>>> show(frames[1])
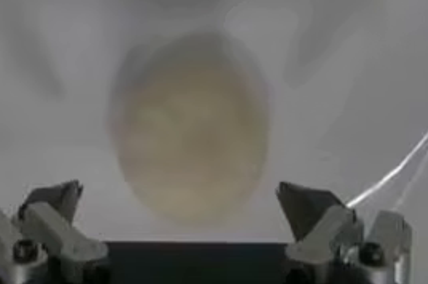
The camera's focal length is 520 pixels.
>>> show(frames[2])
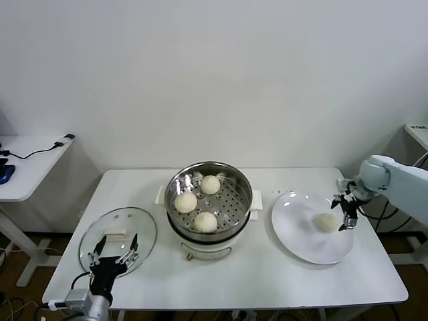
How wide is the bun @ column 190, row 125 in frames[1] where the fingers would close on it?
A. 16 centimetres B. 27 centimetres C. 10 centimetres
C
